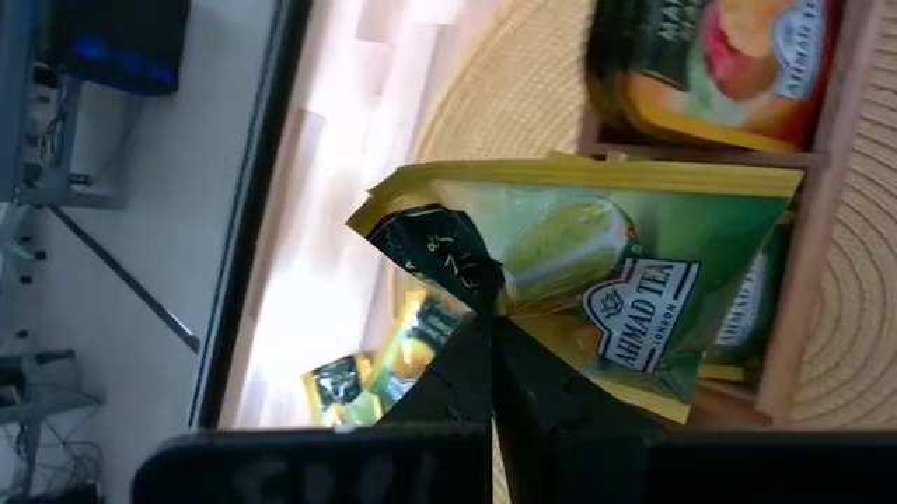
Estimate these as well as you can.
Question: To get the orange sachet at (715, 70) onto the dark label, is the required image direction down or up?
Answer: Down

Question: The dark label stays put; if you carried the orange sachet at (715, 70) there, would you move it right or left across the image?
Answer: Left

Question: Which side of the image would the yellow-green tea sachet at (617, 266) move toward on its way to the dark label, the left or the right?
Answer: Left

